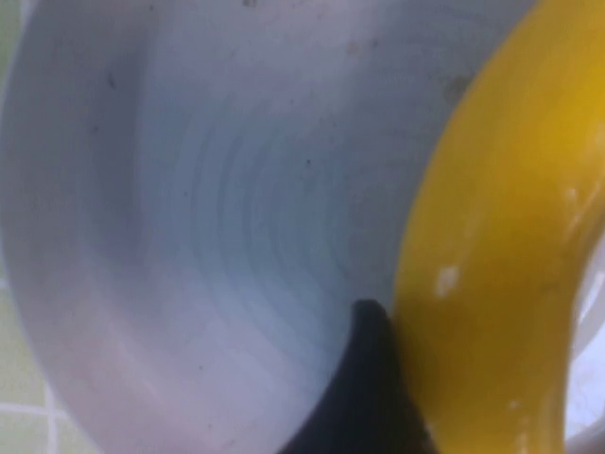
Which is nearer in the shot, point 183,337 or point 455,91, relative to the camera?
point 455,91

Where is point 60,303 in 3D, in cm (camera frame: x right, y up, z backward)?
(-6.3, -1.7, -15.0)

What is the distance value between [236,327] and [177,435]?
0.118ft

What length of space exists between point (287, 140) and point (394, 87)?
2.9 centimetres

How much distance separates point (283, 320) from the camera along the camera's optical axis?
0.154m

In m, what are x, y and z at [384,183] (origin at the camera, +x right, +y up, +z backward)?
(0.021, 0.014, -0.143)

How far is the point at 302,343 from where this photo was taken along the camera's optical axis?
0.508 feet

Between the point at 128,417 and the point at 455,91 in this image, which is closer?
the point at 455,91

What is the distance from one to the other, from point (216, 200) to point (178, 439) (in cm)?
6.9

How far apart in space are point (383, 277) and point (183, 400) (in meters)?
0.065

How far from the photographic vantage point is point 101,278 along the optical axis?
0.497ft

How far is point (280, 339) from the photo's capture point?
155 millimetres

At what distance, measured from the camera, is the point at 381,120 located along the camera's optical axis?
13.9 centimetres

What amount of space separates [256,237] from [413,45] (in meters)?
0.060

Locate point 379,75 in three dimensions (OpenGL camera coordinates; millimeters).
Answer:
(19, 39, -138)

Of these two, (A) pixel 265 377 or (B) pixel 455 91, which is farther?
(A) pixel 265 377

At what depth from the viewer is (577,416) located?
0.488 ft

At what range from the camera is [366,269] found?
0.148 m

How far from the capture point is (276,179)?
0.473 feet

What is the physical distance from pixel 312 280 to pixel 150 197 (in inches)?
1.85

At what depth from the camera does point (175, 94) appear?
5.52 inches
